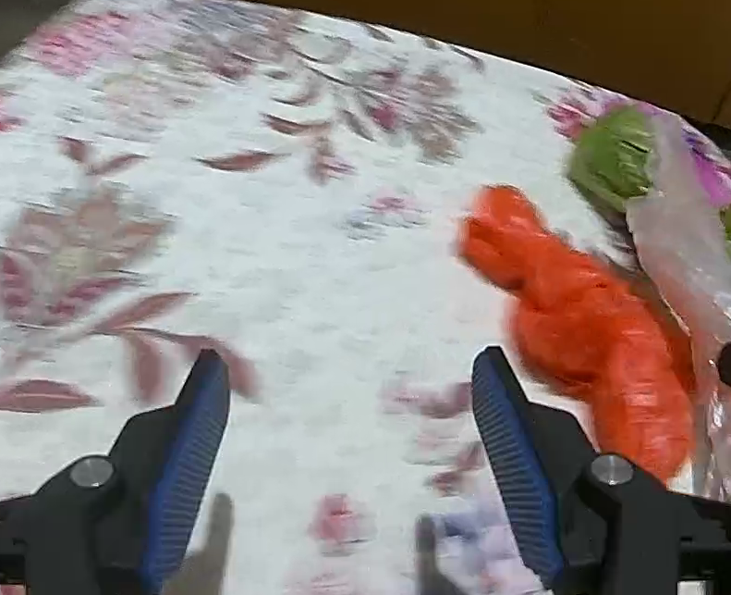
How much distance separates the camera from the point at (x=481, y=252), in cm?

24.1 cm

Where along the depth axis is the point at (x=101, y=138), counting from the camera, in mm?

250 mm

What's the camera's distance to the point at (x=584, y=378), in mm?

204 mm

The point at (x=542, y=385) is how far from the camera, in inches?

8.3 in

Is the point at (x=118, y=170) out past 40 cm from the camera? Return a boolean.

False

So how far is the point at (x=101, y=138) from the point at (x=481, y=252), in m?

0.189 m

